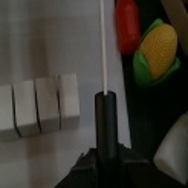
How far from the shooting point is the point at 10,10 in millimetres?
331

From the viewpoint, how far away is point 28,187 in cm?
26.9

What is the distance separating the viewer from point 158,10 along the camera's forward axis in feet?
1.169

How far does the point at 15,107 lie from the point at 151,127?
16.6 cm

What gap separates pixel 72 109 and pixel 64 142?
1.80 inches

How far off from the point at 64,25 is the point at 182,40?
0.527 ft

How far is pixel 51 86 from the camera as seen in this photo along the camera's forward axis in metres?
0.262

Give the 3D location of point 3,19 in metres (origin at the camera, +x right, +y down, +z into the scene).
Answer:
(-0.119, -0.074, 0.327)

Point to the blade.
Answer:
(103, 26)

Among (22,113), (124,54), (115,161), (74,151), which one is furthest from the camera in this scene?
(124,54)

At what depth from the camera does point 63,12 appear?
0.338 meters

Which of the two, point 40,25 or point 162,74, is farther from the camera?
point 40,25

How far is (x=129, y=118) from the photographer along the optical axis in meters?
0.305

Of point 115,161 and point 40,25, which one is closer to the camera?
point 115,161

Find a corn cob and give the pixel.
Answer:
(153, 51)

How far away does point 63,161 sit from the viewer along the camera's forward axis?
0.922 ft

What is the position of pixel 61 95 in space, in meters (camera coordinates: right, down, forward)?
(-0.034, 0.002, 0.260)

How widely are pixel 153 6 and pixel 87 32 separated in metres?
0.102

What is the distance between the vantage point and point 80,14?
33.9 cm
